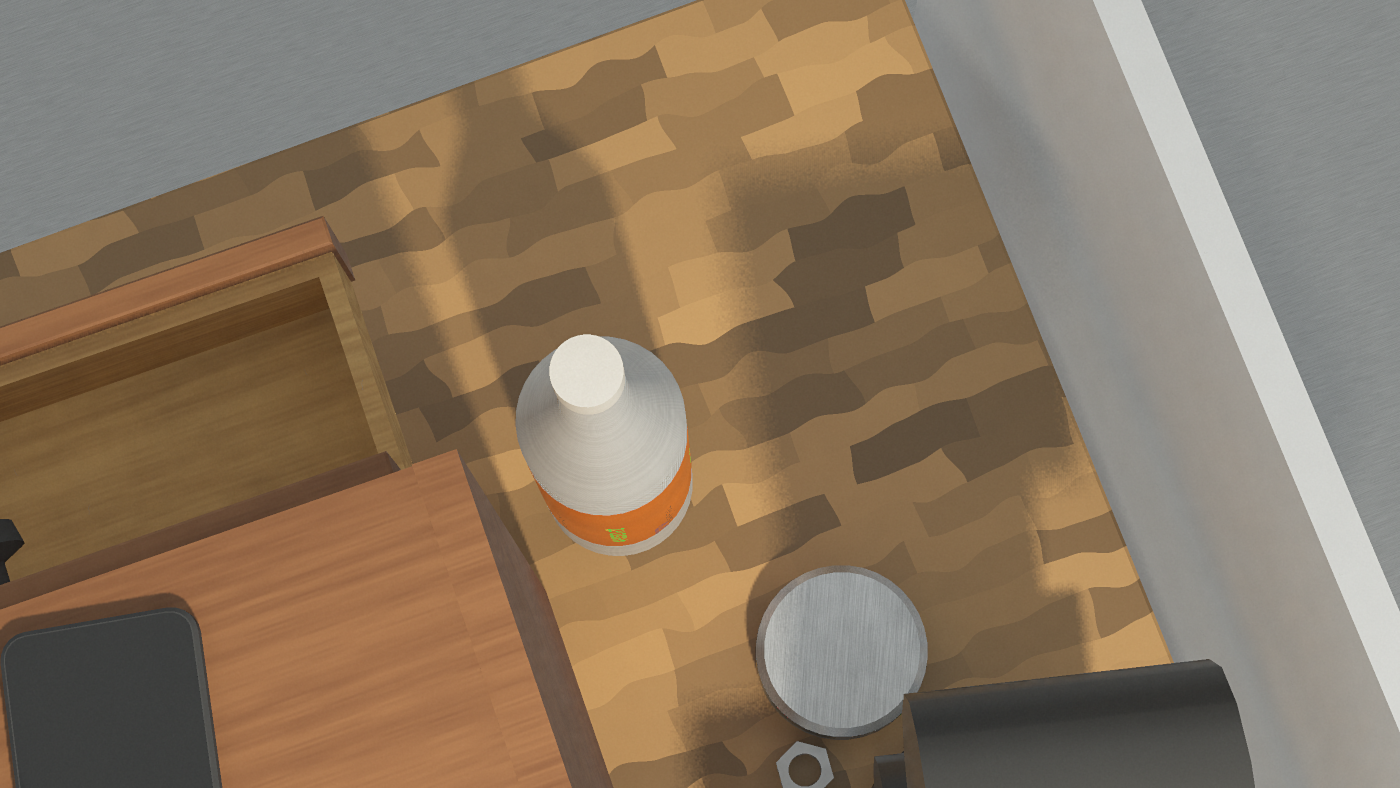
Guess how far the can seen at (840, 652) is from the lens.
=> 4.4 feet.
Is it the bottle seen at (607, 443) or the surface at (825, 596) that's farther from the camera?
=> The surface at (825, 596).
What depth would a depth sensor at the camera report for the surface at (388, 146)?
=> 4.7 feet.
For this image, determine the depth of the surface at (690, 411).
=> 4.6 feet.
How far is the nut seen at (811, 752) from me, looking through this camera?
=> 4.5 feet.
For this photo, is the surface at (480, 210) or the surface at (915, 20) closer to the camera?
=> The surface at (480, 210).
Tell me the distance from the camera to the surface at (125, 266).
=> 4.7 feet.
